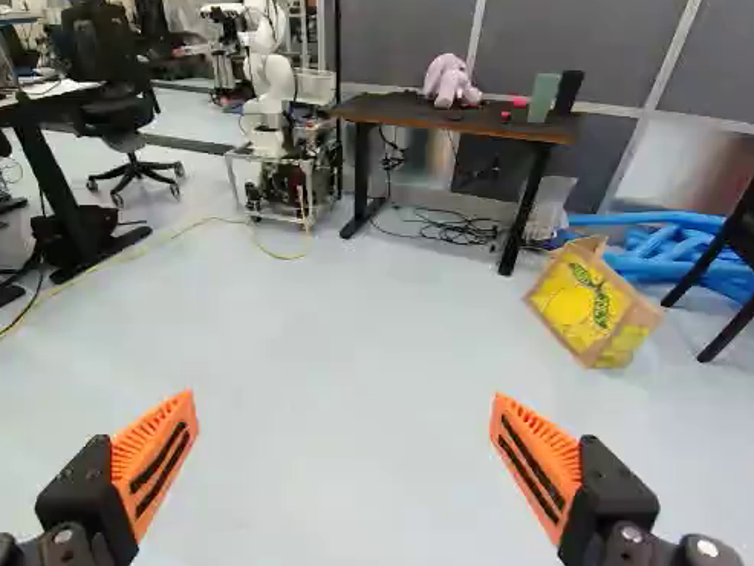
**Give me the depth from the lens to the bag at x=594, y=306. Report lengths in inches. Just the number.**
51.7

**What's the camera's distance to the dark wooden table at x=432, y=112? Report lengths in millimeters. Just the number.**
1604

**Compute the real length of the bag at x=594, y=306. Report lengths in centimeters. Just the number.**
45.3

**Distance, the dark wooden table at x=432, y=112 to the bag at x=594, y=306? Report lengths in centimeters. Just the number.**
105.4

